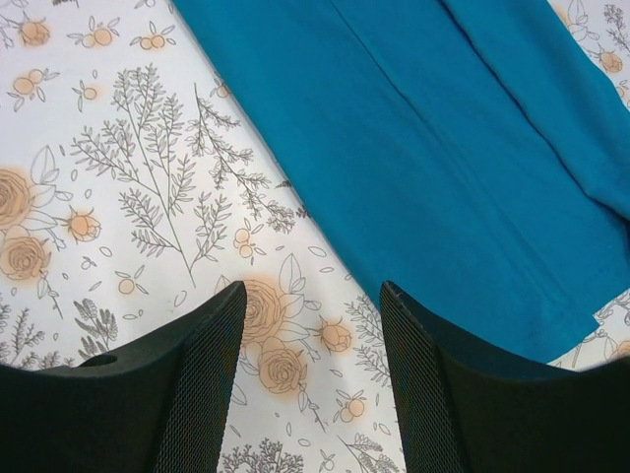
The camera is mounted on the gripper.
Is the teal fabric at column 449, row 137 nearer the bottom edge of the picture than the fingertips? no
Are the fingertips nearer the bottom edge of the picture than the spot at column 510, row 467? no
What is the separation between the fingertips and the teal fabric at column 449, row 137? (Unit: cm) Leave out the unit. 18
